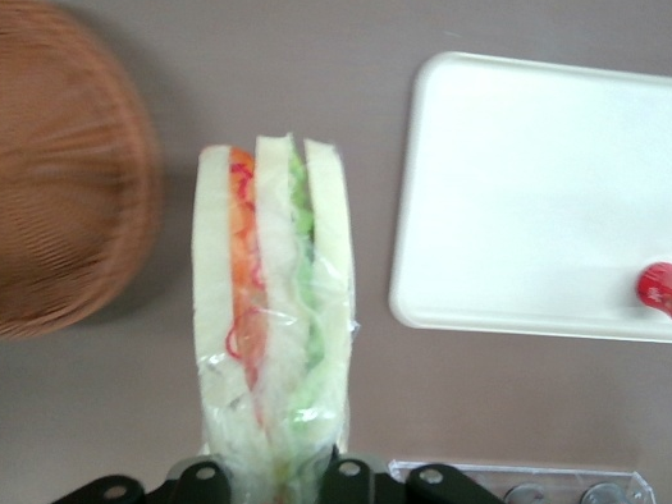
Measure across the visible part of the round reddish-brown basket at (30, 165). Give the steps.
Actual size ≈ 27.8 cm
Edge pixels: (50, 4), (50, 330)
Size in pixels = 330 − 4 = 326 px
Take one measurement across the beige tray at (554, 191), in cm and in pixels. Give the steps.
Actual size ≈ 26.7 cm
Edge pixels: (567, 335), (596, 69)
Size in pixels = √((596 − 567)² + (335 − 69)²) = 268 px
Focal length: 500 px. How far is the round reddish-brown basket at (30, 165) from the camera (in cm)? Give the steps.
Depth = focal length × actual size / size in pixels = 500 × 27.8 / 326 = 42.6 cm
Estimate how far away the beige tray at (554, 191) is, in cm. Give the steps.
Depth = focal length × actual size / size in pixels = 500 × 26.7 / 268 = 49.8 cm
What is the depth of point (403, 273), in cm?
49.9
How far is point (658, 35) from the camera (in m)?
0.45
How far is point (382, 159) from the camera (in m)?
0.47
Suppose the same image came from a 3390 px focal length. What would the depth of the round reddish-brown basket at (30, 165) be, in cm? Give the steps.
Depth = focal length × actual size / size in pixels = 3390 × 27.8 / 326 = 289.1 cm
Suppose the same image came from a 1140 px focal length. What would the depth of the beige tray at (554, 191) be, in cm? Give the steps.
Depth = focal length × actual size / size in pixels = 1140 × 26.7 / 268 = 113.6 cm
